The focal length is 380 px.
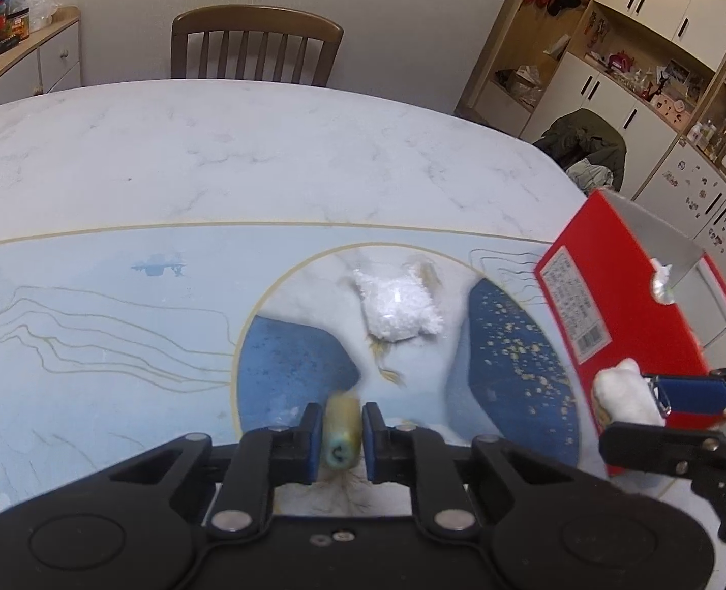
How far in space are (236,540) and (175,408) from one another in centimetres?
14.4

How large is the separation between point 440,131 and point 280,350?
41.4cm

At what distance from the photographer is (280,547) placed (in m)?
0.050

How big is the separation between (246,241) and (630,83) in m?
2.536

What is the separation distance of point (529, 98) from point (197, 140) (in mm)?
2713

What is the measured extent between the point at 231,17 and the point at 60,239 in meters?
0.863

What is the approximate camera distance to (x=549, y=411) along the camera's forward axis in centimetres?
24.3

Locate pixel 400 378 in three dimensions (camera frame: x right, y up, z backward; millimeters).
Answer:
(23, -50, -225)

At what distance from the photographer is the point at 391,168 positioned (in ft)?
1.252

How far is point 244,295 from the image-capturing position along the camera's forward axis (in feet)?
0.752

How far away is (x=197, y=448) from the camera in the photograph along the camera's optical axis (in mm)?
86

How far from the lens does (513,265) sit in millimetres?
339

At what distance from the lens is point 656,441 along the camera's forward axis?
0.327 ft

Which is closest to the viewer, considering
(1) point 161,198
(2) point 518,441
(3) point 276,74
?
(2) point 518,441

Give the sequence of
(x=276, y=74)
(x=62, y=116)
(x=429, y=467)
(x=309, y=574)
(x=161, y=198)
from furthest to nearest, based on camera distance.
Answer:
(x=276, y=74), (x=62, y=116), (x=161, y=198), (x=429, y=467), (x=309, y=574)

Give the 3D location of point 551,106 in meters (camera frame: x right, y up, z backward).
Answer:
(1.272, 1.292, -2.108)

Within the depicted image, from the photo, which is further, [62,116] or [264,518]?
[62,116]

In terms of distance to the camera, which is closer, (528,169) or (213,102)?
(213,102)

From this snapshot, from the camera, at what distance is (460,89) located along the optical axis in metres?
1.234

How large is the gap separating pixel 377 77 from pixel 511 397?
119.4 centimetres

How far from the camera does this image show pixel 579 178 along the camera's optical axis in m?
1.206

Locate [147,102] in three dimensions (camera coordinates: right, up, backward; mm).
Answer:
(-248, 232, -353)

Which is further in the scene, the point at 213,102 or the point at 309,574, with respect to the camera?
the point at 213,102
